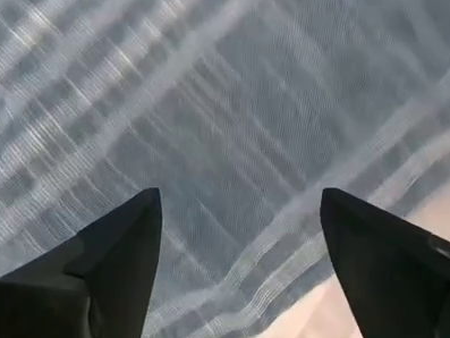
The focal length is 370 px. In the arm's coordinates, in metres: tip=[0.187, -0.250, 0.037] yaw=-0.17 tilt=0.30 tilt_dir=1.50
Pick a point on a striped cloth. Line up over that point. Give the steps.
Striped cloth: pixel (240, 70)
Spot straight below the gripper: (235, 185)
Error right in the image: about 0.001 m
Error up in the image: about 0.045 m
Image right, in the arm's axes = (cos(yaw), sin(yaw)) = (cos(-0.17), sin(-0.17)) = (0.986, -0.169)
Image up, in the arm's axes = (-sin(yaw), cos(yaw)) = (0.169, 0.986)
Move = error right * image right + error up * image up = 0.001 * (0.986, -0.169) + 0.045 * (0.169, 0.986) = (0.009, 0.044) m
New position = tip + move = (0.187, -0.250) + (0.009, 0.044) = (0.196, -0.206) m
Distance to move = sqrt(0.009^2 + 0.044^2) = 0.045 m
Already lined up (within 0.02 m)? 0.045 >= 0.02, so no
